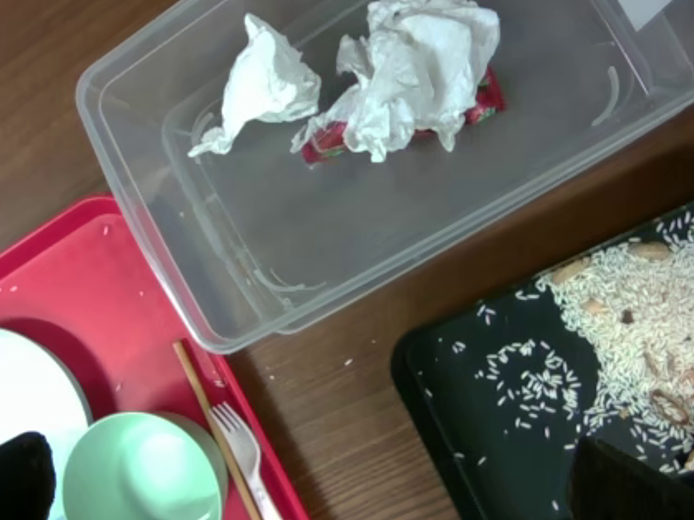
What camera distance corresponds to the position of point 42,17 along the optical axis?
16.47 inches

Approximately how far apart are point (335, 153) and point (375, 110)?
0.046 m

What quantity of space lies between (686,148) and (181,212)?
0.336 m

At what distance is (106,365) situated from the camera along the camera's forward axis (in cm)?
40.5

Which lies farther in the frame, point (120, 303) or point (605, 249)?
point (120, 303)

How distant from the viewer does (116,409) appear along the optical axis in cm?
40.4

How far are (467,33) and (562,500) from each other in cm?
30.5

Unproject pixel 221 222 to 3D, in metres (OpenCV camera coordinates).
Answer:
(-0.093, -0.027, 0.391)

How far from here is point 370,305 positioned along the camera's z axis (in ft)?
1.248

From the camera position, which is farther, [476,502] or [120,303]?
[120,303]

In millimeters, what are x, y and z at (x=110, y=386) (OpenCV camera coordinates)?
(-184, 99, 405)

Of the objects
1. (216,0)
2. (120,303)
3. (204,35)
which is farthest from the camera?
(120,303)

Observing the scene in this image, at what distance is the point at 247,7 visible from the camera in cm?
32.1

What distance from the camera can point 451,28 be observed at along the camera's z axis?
33.3 centimetres

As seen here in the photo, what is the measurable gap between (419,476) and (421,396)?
0.055 metres

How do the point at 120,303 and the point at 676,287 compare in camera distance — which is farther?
the point at 120,303

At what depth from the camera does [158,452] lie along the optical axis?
396 mm

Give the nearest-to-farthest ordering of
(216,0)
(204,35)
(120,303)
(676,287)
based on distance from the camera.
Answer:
(216,0) → (204,35) → (676,287) → (120,303)

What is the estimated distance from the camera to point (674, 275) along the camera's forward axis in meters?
0.353

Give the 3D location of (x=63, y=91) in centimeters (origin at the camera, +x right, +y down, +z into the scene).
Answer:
(-22.7, -13.5, 41.5)

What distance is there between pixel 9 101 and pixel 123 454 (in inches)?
11.80

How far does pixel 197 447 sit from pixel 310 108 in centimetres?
24.4

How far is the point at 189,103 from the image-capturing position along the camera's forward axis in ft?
1.267
